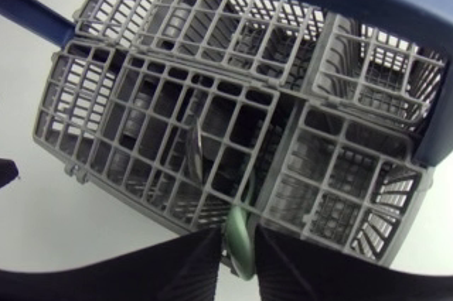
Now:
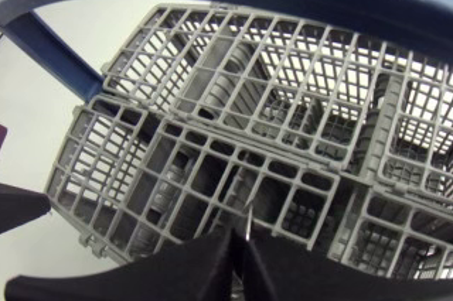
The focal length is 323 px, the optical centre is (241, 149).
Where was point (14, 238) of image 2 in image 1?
[17, 195]
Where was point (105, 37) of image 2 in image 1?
out of view
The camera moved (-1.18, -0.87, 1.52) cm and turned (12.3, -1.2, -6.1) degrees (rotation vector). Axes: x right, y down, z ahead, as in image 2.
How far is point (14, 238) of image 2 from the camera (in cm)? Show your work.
Match in image 1: (17, 195)
Lens distortion: too large to triangulate
Estimated depth: about 33.2 cm
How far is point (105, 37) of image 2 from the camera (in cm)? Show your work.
Match in image 1: out of view, so can't triangulate
Estimated depth: about 41.6 cm
